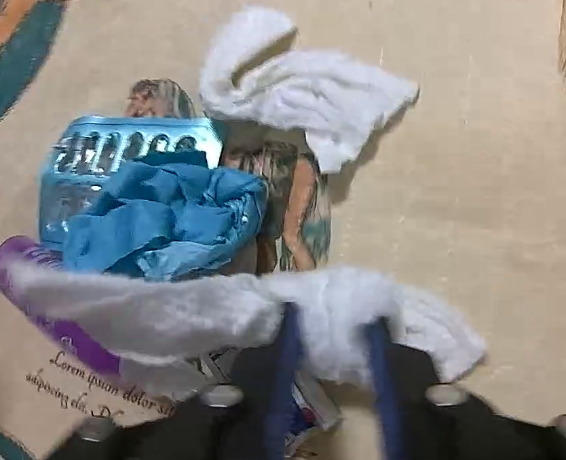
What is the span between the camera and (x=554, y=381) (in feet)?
0.385

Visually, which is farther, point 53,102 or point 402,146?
point 53,102

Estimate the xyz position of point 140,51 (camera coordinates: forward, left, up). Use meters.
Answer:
(0.202, 0.079, 0.095)

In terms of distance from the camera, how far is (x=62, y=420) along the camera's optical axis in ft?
0.571

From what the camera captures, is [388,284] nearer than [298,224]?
Yes

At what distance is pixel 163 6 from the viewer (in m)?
0.202

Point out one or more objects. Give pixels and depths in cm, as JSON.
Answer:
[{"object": "rug", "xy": [510, 181], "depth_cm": 13.7}]

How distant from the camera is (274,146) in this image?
0.168 metres

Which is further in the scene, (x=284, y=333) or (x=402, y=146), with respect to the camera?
(x=402, y=146)

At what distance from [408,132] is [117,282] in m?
0.117

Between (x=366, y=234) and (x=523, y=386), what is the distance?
8.1cm

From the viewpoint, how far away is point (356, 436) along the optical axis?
13.8 cm

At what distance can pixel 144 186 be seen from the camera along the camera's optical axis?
0.139 metres

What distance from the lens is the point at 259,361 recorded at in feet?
0.311

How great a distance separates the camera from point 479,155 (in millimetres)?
143

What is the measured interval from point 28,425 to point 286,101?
0.700 feet

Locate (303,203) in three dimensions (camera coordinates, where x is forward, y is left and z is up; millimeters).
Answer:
(161, -8, 10)

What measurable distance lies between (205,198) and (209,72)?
5.5 centimetres
